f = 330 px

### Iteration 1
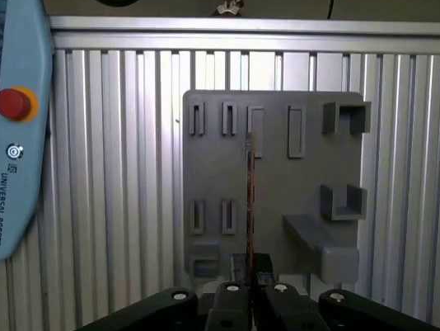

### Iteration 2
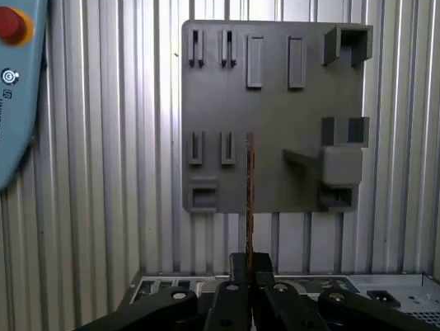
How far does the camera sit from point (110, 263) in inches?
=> 15.1 inches
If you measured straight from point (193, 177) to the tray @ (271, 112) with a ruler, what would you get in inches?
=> 4.5 inches
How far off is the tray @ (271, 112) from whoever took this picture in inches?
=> 14.3 inches
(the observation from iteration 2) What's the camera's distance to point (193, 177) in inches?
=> 14.5 inches
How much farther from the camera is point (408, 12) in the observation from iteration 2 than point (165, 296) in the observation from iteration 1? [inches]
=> 10.3 inches
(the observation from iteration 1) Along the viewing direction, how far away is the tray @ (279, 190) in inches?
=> 14.9 inches
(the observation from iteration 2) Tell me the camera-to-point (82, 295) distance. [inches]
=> 15.2 inches
